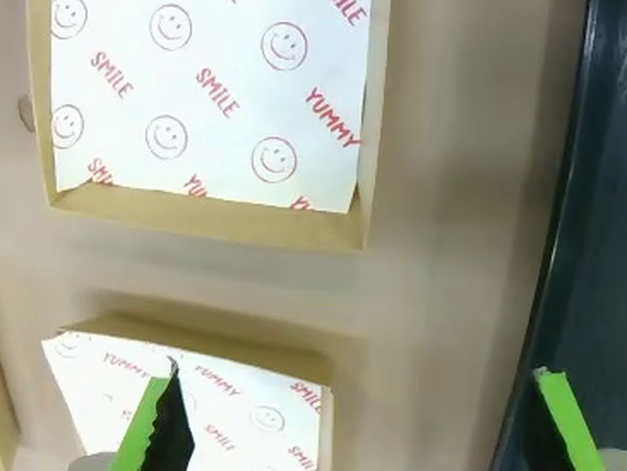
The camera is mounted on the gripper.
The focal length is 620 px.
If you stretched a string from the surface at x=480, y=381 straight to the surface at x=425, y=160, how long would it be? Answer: From the surface at x=480, y=381 to the surface at x=425, y=160 it is 10.2 cm.
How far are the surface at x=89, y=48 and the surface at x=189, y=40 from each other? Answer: The 3D distance between the surface at x=89, y=48 and the surface at x=189, y=40 comes to 4.3 cm.
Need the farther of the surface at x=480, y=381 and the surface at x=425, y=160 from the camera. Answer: Between the surface at x=480, y=381 and the surface at x=425, y=160, the one lying at greater depth is the surface at x=480, y=381.
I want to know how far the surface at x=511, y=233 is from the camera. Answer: In camera coordinates, the surface at x=511, y=233 has a depth of 22.7 cm.
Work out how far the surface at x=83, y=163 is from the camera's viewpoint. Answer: The surface at x=83, y=163 appears at a camera distance of 24.7 cm.
